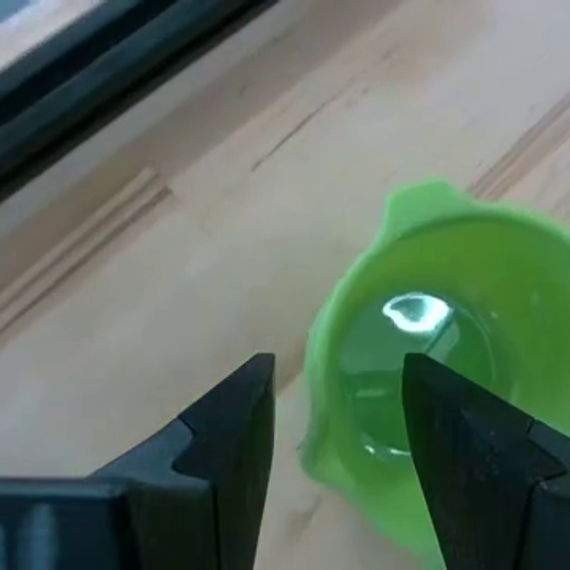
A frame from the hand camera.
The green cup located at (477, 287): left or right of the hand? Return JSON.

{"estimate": "right"}

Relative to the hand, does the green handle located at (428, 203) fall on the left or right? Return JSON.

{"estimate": "right"}

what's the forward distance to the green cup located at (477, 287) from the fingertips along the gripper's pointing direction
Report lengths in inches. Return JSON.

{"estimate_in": 1.6}

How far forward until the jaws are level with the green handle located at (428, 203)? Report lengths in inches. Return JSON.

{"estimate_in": 0.7}

